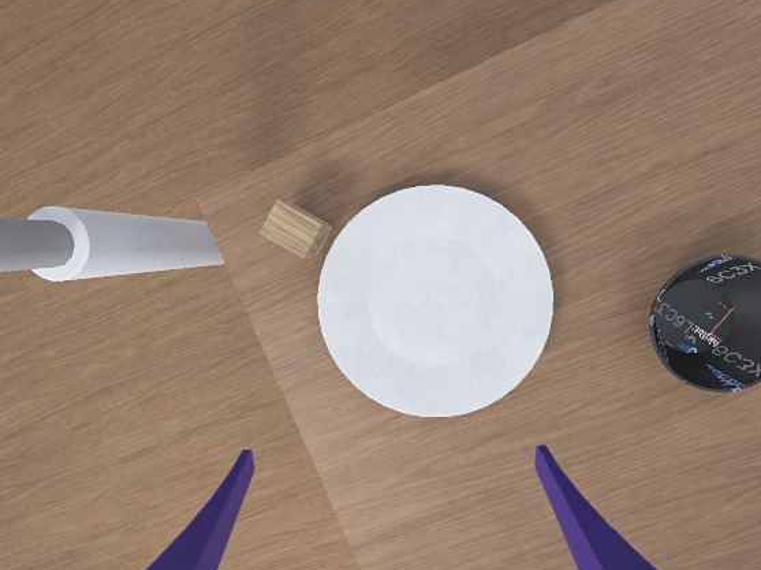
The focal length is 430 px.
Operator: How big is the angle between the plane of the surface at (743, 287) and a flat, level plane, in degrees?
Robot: 59°.
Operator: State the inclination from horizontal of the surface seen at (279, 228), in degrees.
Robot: 0°.
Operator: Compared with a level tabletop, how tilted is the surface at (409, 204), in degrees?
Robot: 18°.
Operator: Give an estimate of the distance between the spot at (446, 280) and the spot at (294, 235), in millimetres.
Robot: 177mm.
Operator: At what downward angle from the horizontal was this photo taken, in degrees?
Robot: 82°.
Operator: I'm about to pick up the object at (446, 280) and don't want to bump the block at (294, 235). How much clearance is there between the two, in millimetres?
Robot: 12mm.
